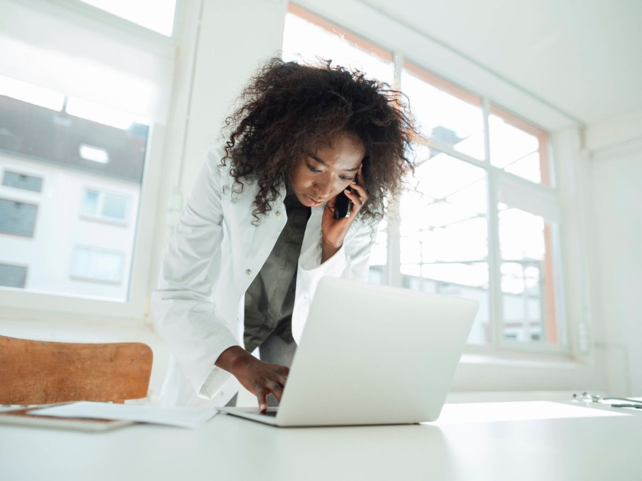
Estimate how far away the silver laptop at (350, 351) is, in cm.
68.4
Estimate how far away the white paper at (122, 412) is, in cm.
61.9
